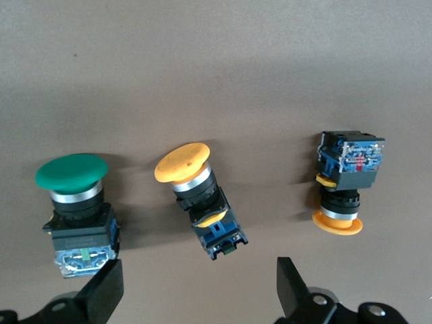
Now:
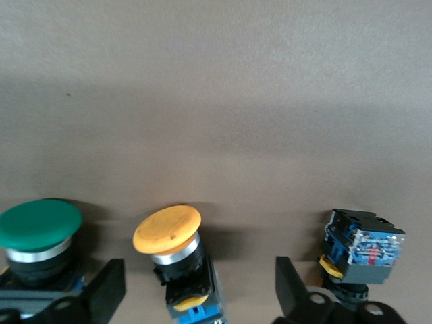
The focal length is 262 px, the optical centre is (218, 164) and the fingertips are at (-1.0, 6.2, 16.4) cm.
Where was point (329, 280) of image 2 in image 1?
[325, 191]
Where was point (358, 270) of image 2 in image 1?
[349, 177]
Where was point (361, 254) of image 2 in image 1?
[349, 162]
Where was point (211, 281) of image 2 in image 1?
[226, 202]
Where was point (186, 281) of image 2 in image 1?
[205, 204]
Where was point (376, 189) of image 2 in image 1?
[358, 108]
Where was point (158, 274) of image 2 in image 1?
[181, 201]
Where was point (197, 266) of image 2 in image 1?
[212, 190]
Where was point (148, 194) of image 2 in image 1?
[160, 137]
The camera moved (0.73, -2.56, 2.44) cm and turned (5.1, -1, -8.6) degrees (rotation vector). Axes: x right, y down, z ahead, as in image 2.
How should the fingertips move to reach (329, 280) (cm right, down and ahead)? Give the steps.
Same point in image 1: (325, 191)
Lens distortion: small
With the camera's turn undone = (325, 191) rotated by (-5.1, 1, 8.6) degrees = (325, 232)
Parallax in y = 232 - 280 = -48 px
Pixels from centre = 232 - 164 = 68 px
Depth = (focal length × move down - pixels from centre × move ahead) / parallax = (262 × (-2.56) - 68 × 2.44) / (-48) = (-670.72 - 165.92) / (-48) = -836.64 / (-48) = 17.4 cm
Right of the camera = (x - centre x) × depth / focal length = (329 - 218) × 17.4 / 262 = 7.4 cm
Down from the camera = (y - centre y) × depth / focal length = (280 - 164) × 17.4 / 262 = 7.7 cm
From the fingertips = (right, down, depth) - fingertips = (7.4, 7.7, 17.4) - (-1.0, 6.2, 16.4) = (8.4, 1.5, 1.0) cm
If I closed now, would that point be between the fingertips? no
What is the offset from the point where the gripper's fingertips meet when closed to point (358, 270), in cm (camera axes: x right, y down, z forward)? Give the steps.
Same point in image 1: (349, 177)
Lens distortion: small
With the camera's turn undone = (349, 177) rotated by (-5.1, 1, 8.6) degrees = (351, 221)
Parallax in y = 221 - 270 = -49 px
Pixels from centre = 221 - 164 = 57 px
Depth = (focal length × move down - pixels from centre × move ahead) / parallax = (262 × (-2.56) - 57 × 2.44) / (-49) = (-670.72 - 139.08) / (-49) = -809.8 / (-49) = 16.5 cm
Right of the camera = (x - centre x) × depth / focal length = (358 - 218) × 16.5 / 262 = 8.8 cm
Down from the camera = (y - centre y) × depth / focal length = (270 - 164) × 16.5 / 262 = 6.7 cm
From the fingertips = (right, down, depth) - fingertips = (8.8, 6.7, 16.5) - (-1.0, 6.2, 16.4) = (9.8, 0.5, 0.1) cm
If I closed now, would that point be between the fingertips? no
